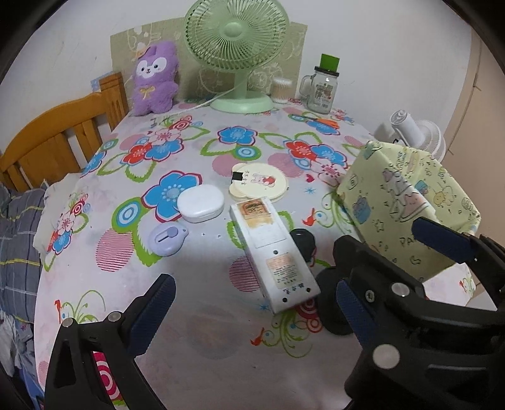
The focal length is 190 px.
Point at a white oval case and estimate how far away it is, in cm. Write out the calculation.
Location: (200, 203)
Edge pixels: (179, 210), (224, 195)
Span in pixels = sqrt((224 - 179)^2 + (210 - 195)^2) = 47 px
True span: about 5.3 cm
Distance from the camera = focal length * true span / span in pixels = 190 * 5.3 / 47 = 21.4 cm
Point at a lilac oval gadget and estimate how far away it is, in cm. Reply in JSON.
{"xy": [167, 238], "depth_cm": 18.5}
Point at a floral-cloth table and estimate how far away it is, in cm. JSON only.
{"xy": [221, 363], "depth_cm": 12.6}
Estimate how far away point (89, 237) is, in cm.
18.0
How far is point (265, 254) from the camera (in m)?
0.172
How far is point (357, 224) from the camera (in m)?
0.221
